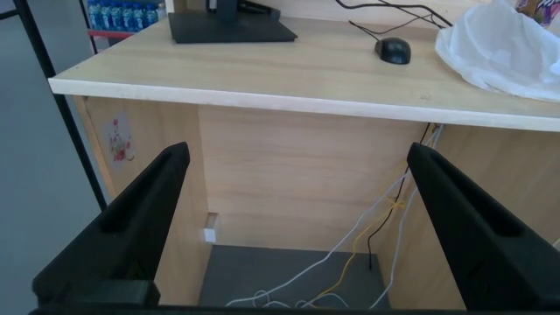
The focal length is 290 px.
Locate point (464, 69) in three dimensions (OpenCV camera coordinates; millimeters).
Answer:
(279, -140, 422)

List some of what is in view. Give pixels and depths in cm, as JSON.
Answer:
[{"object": "table", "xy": [262, 74], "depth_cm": 40.0}]

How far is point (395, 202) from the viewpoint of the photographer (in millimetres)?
1049

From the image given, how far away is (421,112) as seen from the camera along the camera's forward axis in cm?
35.4

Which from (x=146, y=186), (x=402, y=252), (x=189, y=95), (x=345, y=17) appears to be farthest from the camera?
(x=402, y=252)

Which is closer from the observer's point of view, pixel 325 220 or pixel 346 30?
pixel 346 30

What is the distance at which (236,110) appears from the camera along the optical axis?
2.756 ft

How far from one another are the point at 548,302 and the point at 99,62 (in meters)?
0.492

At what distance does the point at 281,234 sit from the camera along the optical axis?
3.922 feet

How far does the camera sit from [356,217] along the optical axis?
3.672 feet

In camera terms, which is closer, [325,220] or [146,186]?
[146,186]

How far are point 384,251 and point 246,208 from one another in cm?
59.3

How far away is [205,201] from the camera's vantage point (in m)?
1.036

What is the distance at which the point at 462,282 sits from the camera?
92 millimetres

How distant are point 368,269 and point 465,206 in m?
1.210

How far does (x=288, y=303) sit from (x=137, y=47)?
991 millimetres

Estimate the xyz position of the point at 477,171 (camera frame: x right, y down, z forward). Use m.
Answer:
(0.493, 0.023, 0.696)

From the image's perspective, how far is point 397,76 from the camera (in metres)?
0.426
